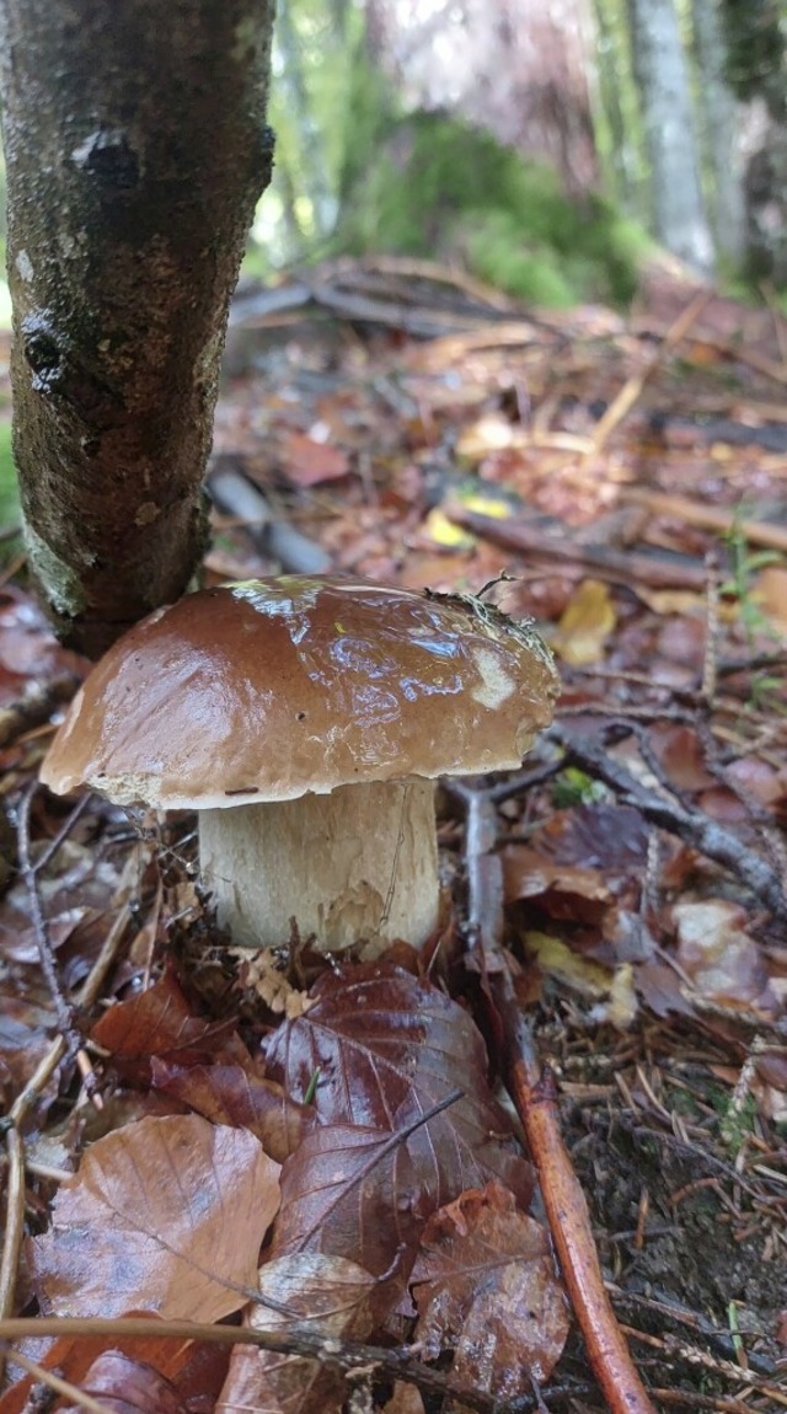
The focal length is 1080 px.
- Give me the width of the mushroom at column 309, row 742, please.
- 11.2 centimetres
- Which sits closer to the camera, the thin stick at column 39, row 921 or the wet brown leaf at column 403, row 1077, in this frame?
- the wet brown leaf
- What would you say the width of the wet brown leaf at column 403, row 1077 is?
- 5.0 centimetres
- How far does the mushroom at column 309, row 742 lie from the point of view of this shot?
- 22.4 centimetres
